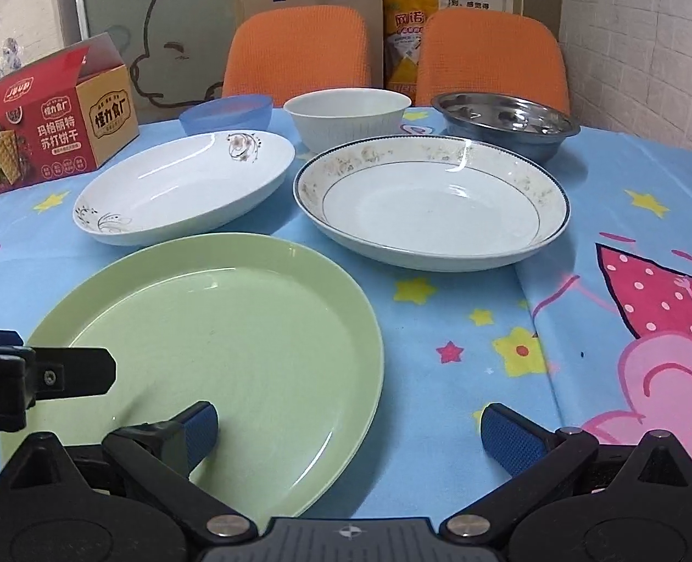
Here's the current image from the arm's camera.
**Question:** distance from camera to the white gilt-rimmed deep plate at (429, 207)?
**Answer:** Estimated at 276 mm.

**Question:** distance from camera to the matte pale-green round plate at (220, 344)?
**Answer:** Estimated at 184 mm.

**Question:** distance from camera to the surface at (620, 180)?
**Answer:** Estimated at 328 mm.

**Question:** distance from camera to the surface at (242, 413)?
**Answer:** Estimated at 154 mm.

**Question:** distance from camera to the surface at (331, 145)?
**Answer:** Estimated at 335 mm.

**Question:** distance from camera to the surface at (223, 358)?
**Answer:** Estimated at 177 mm.

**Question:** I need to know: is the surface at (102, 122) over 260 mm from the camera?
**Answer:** yes

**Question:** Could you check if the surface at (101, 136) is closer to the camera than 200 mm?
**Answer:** no

